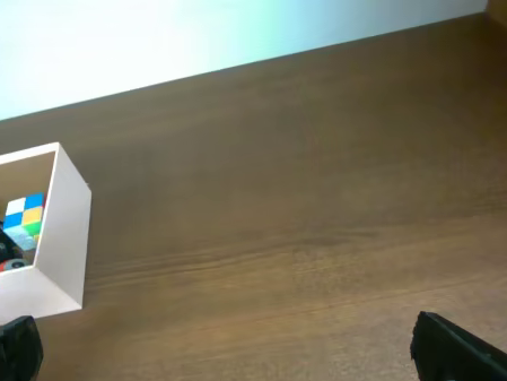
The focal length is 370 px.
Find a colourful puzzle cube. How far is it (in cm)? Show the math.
Position in the image: (25, 208)
Opposite edges: (20, 246), (25, 196)
Size in pixels = sqrt((25 - 20)^2 + (246 - 196)^2) = 50 px
Real size: about 6.6 cm
Depth = focal length * real size / size in pixels = 370 * 6.6 / 50 = 48.8 cm
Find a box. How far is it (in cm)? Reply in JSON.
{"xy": [35, 289], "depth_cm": 38.2}
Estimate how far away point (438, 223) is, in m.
0.424
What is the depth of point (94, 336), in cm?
40.7
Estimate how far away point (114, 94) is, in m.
0.712
